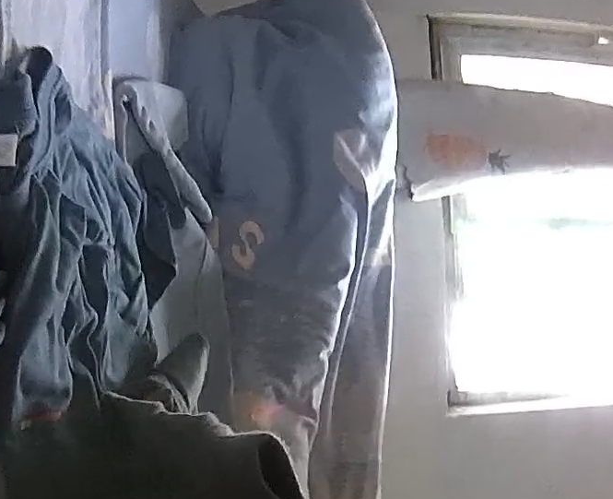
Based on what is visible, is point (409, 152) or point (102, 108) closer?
point (102, 108)

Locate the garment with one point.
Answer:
(192, 466)

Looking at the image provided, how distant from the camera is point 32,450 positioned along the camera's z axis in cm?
30.6

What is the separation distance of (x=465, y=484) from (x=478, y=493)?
1.64 inches

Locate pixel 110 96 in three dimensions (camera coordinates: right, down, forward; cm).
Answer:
(-16.4, -13.5, 56.4)

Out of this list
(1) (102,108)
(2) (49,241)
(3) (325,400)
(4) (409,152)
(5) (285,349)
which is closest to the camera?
(2) (49,241)

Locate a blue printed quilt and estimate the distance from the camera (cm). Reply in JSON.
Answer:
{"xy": [304, 208], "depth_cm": 90.6}

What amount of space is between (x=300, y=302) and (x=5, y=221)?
0.59 m

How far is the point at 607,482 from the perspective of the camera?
59.63 inches

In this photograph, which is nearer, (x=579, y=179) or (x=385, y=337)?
(x=385, y=337)

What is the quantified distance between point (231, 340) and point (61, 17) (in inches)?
19.40

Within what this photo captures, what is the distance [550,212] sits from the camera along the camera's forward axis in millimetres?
1592

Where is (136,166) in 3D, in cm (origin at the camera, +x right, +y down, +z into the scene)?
(-15.7, -8.1, 63.3)

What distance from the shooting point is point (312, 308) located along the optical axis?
34.94 inches

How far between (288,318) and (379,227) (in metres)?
0.33

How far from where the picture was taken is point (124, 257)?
1.841 ft

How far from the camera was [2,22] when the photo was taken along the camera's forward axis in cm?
31.0

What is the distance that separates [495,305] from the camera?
1608 mm

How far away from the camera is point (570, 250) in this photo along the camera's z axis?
1.61 meters
